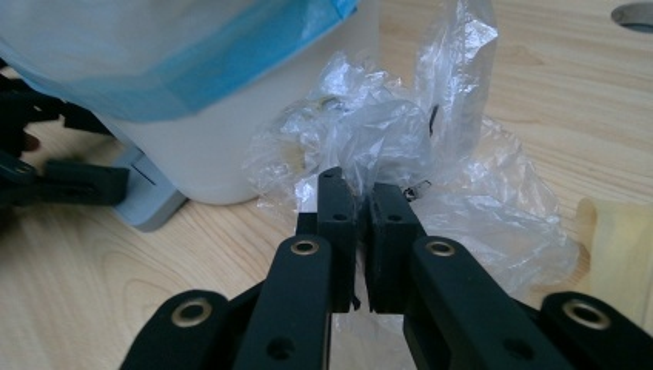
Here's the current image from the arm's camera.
(1) For this image, is the camera closer to the point at [589, 20] or not, when compared with the bin at pixel [231, 145]?
Solution: No
(2) So how far away from us is the point at [70, 153] in this picture? Round it.
Solution: 27 cm
(3) What's nearer the camera in this picture, the point at [544, 134] or the point at [330, 141]?
Solution: The point at [330, 141]
(4) Next: the point at [635, 202] or the point at [562, 122], which is closer to the camera?
Solution: The point at [635, 202]
(5) How far is the point at [94, 269] from where the picture was taken? Round it.
Solution: 19 cm
